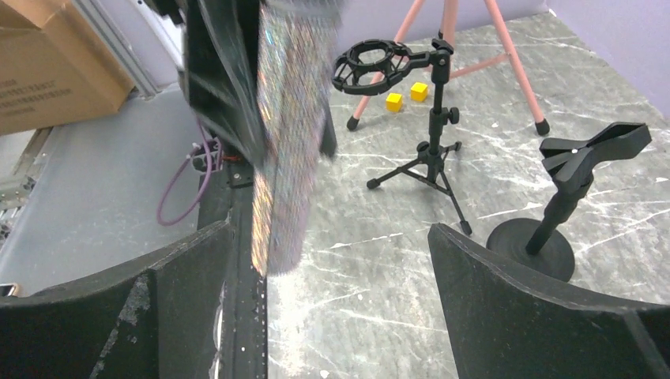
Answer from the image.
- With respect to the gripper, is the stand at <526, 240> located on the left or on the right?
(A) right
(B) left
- A
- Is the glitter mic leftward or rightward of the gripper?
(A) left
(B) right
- A
